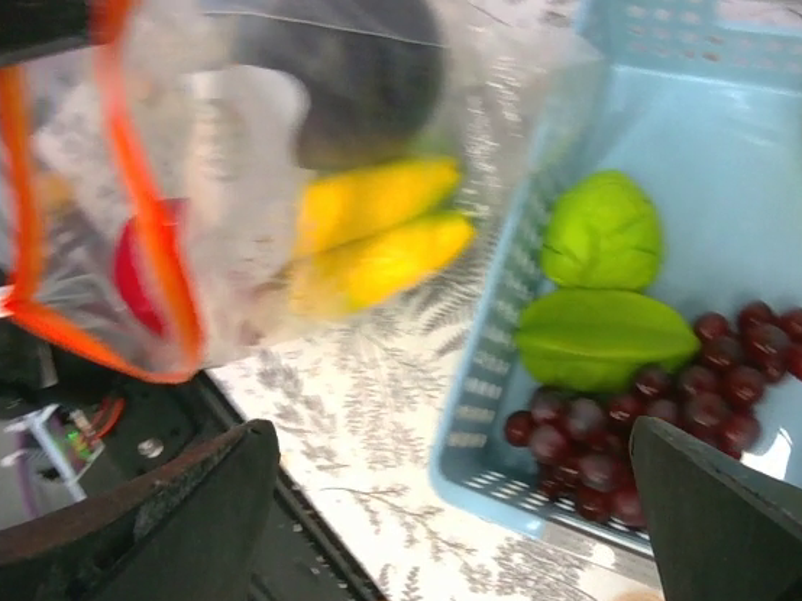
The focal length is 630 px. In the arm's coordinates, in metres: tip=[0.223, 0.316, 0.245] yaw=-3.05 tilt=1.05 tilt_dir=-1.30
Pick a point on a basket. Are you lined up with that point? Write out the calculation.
Basket: at (699, 123)
Where the gripper would land if it went straight down: (560, 441)
Error right in the picture ≈ 0.081 m
Error up in the picture ≈ 0.190 m
Picture right, in the arm's axes = (cos(yaw), sin(yaw)) = (cos(-3.05), sin(-3.05)) = (-0.996, -0.091)
Picture up, in the arm's axes = (-sin(yaw), cos(yaw)) = (0.091, -0.996)
Move = error right × picture right + error up × picture up = 0.081 × (-0.996, -0.091) + 0.190 × (0.091, -0.996) = (-0.063, -0.197) m
New position = tip + move = (0.223, 0.316) + (-0.063, -0.197) = (0.160, 0.119) m
Distance to move = √((-0.063)² + (-0.197)²) = 0.207 m
Lined up (within 0.02 m)? 0.207 ≥ 0.02, so no
